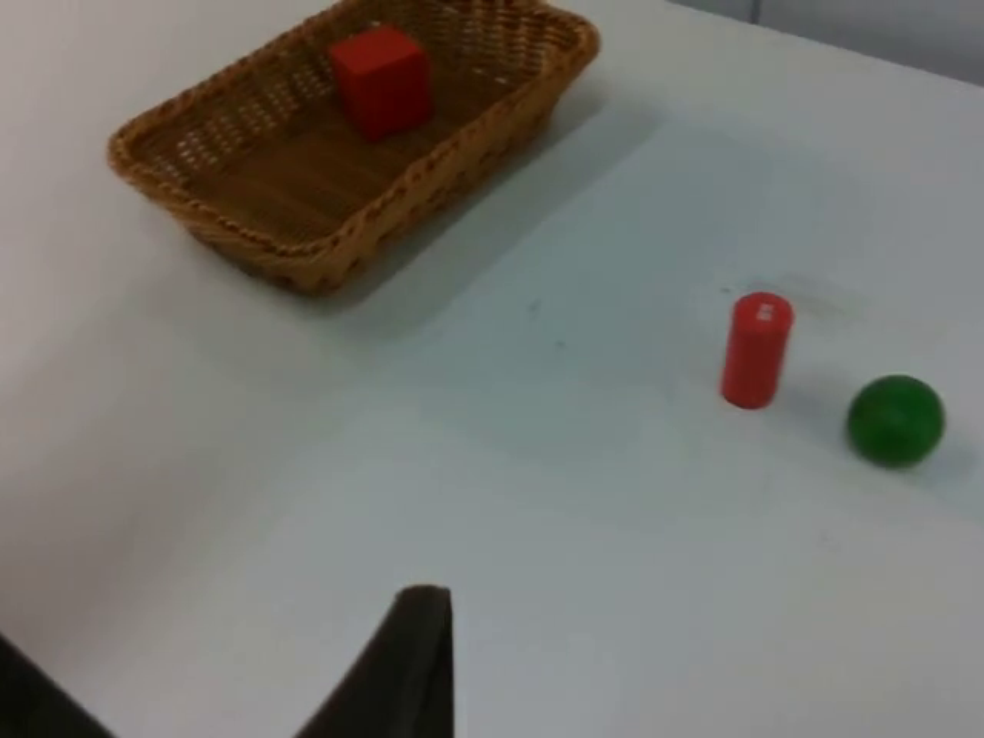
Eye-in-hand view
<question>If the two objects switched spots, which would shift right in the camera's view, the red block at column 380, row 68 or the red cylinder at column 760, row 315?</question>
<answer>the red block</answer>
<question>Sweeping across the image from its right edge, which of the ball at column 897, row 418 or the red block at column 380, row 68 would the gripper draw level with first?</question>
<answer>the ball</answer>
<question>If the centre marker had to be moved to sit on the red cylinder at column 760, row 315, should the marker go right or left?</question>
<answer>right</answer>
